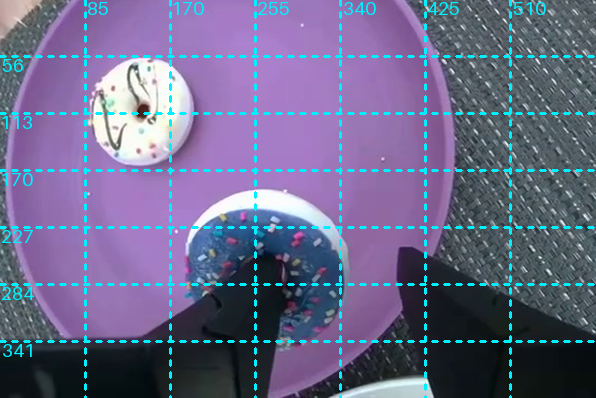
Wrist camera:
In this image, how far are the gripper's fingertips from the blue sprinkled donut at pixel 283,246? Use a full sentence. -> Right now, the blue sprinkled donut at pixel 283,246 is 0.024m from the gripper tips.
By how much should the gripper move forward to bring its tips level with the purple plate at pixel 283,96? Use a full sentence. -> Along the gripper's pointing direction, the purple plate at pixel 283,96 lies ahead of the fingertips by 0.068m.
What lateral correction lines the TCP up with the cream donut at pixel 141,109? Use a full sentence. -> The off-center distance of the cream donut at pixel 141,109 from the gripper centerline is 0.082m to the left.
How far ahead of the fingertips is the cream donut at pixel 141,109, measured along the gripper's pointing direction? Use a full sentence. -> The along-axis distance from the fingertips to the cream donut at pixel 141,109 works out to 0.066m.
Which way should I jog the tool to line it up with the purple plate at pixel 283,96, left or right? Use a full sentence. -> Compared with the jaws, the purple plate at pixel 283,96 is off to the left.
